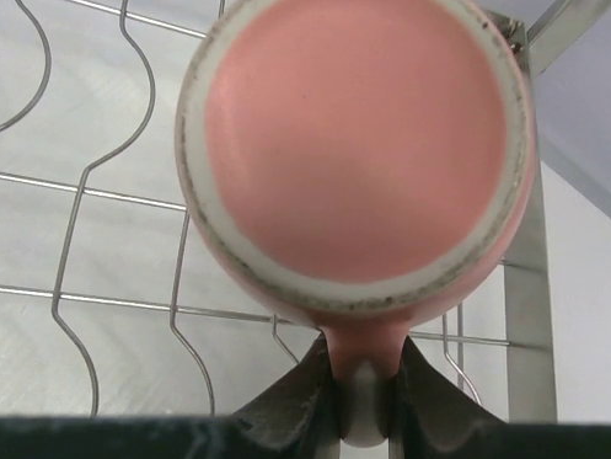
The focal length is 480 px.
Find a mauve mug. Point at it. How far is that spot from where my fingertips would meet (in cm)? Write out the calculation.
Where the fingertips would meet: at (365, 335), depth ≈ 14.9 cm
Mauve mug: at (357, 143), depth ≈ 8.0 cm
Ahead = object depth - fingertip depth = 8.0 - 14.9 = -6.9 cm
Right of the fingertips ≈ -0.1 cm
Down from the fingertips ≈ -4.0 cm
Distance = √(ahead² + right² + down²) = √((-6.9)² + (-0.1)² + (-4.0)²) = 8.0 cm
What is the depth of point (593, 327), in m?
0.304
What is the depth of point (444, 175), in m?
0.080
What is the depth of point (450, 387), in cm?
9.5
